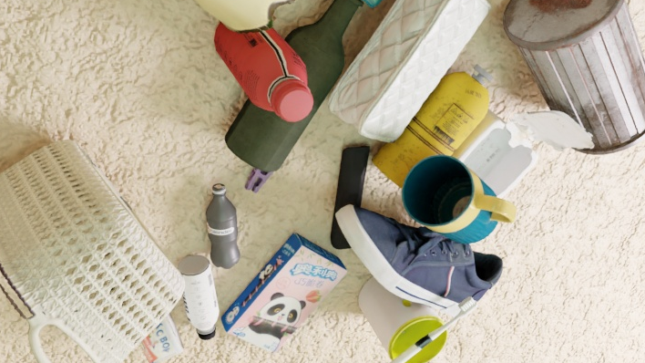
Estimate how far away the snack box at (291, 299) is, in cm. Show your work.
Endpoints: (323, 249), (244, 340)
Physical span ≈ 15.5 cm
Span in the image = √((323 - 244)² + (340 - 249)²) = 121 px
Focal length ≈ 840 px
Depth = focal length × physical span / span in the image = 840 × 15.5 / 121 = 107.6 cm
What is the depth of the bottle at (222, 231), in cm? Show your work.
Endpoints: (218, 183), (226, 268)
Physical span ≈ 10.1 cm
Span in the image = √((226 - 218)² + (268 - 183)²) = 85 px
Depth = focal length × physical span / span in the image = 840 × 10.1 / 85 = 99.8 cm
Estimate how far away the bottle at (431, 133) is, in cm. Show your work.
Endpoints: (488, 72), (390, 179)
Physical span ≈ 17.2 cm
Span in the image = √((488 - 390)² + (179 - 72)²) = 145 px
Depth = focal length × physical span / span in the image = 840 × 17.2 / 145 = 99.6 cm
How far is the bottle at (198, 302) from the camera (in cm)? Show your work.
Endpoints: (191, 254), (209, 339)
Physical span ≈ 10.7 cm
Span in the image = √((209 - 191)² + (339 - 254)²) = 87 px
Depth = focal length × physical span / span in the image = 840 × 10.7 / 87 = 103.3 cm
